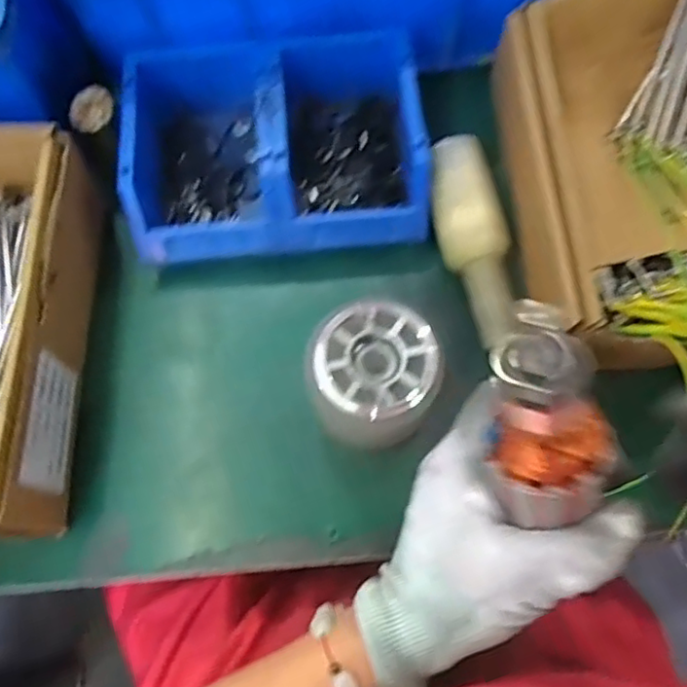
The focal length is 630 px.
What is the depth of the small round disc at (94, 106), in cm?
46.4
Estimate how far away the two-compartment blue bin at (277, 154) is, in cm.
48.0
